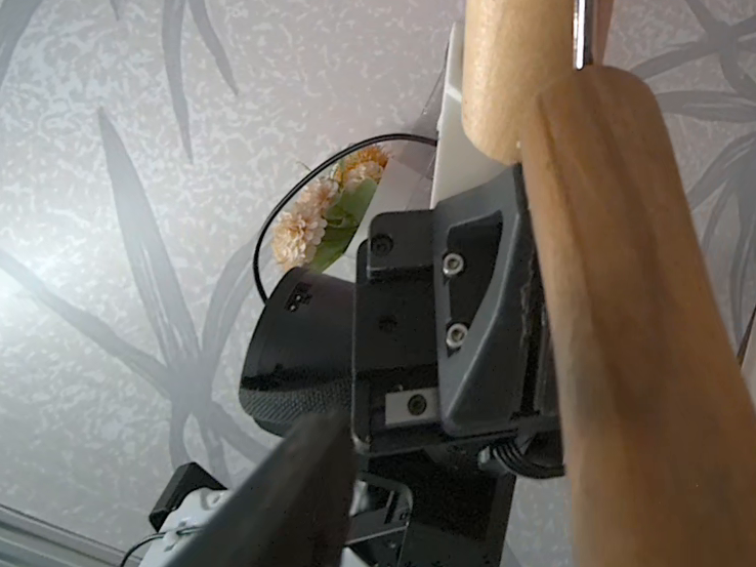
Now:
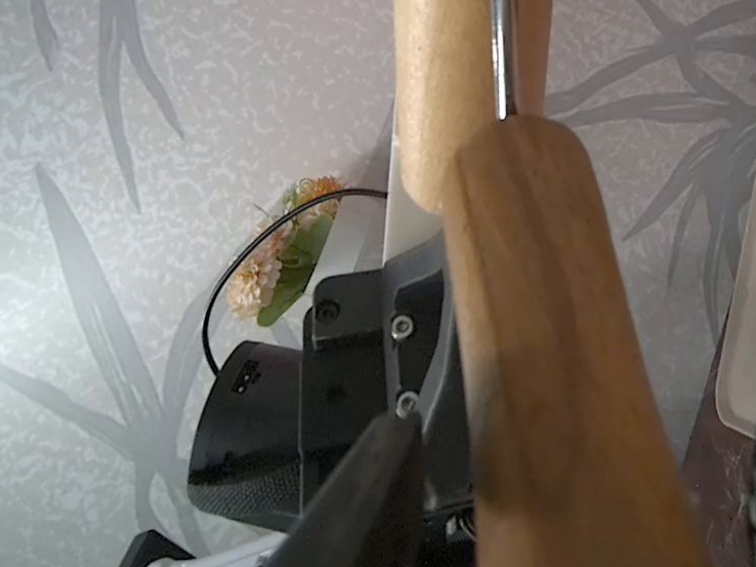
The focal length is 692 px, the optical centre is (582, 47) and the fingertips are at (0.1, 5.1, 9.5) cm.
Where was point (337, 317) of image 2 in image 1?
[391, 251]
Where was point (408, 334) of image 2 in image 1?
[459, 271]
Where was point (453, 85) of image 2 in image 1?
[523, 36]
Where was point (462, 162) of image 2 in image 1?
[543, 105]
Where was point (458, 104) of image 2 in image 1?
[526, 54]
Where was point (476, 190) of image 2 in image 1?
[560, 131]
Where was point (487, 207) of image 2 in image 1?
[570, 147]
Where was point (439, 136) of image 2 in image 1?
[505, 84]
